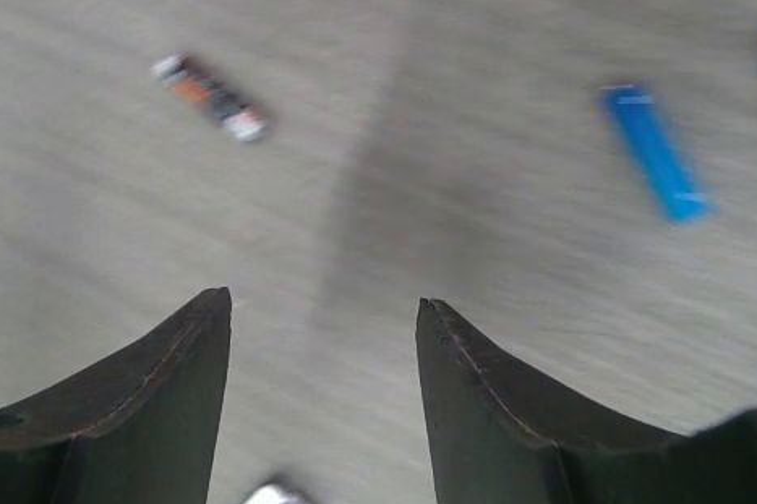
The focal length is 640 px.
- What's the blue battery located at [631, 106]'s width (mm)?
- Somewhere near 11 millimetres.
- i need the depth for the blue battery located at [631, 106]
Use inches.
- Estimated at 7.1 inches.
